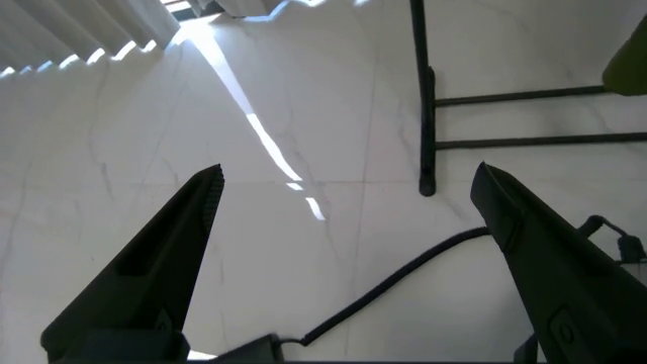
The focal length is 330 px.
nearest to cam (the point at x=283, y=135|the point at x=184, y=48): the point at x=283, y=135
closest to lens, the point at x=75, y=207 or the point at x=18, y=30: the point at x=75, y=207
the point at x=173, y=20 z distance from camera: 1.51 metres
